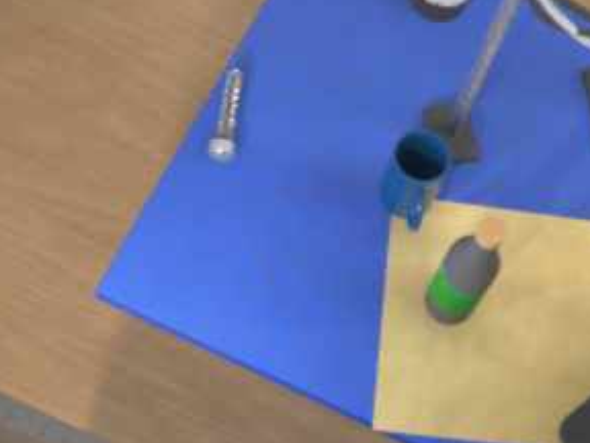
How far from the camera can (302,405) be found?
2.253 m

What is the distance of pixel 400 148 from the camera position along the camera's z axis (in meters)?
1.500

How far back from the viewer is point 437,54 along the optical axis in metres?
1.637

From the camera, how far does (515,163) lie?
62.59 inches

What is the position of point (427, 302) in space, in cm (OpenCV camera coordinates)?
(15.4, 9.4, 149.9)

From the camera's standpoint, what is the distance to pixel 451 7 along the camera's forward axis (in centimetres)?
162.2

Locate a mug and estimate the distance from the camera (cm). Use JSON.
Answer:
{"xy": [420, 165], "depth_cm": 155.0}

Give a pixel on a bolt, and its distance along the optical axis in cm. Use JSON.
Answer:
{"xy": [228, 119], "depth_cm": 155.3}

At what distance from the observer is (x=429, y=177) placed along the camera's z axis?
5.108 ft

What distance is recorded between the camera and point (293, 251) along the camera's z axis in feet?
4.996

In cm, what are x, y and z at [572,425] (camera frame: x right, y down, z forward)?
(31.6, 23.3, 146.1)

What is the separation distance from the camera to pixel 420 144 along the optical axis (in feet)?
4.932
